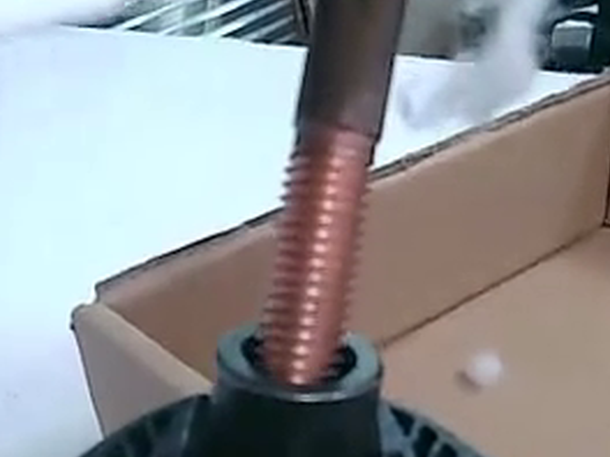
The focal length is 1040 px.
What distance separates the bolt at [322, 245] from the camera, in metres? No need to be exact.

0.11 metres

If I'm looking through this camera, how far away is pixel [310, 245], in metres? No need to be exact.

0.11 metres

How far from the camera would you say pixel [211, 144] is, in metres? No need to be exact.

0.35 metres

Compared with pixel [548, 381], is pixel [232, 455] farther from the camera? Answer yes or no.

no

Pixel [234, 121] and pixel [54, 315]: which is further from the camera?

pixel [234, 121]

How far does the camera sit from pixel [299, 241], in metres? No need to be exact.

0.11 metres

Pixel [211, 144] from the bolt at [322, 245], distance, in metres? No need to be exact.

0.25 metres

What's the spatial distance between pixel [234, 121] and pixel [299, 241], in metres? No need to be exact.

0.26 metres

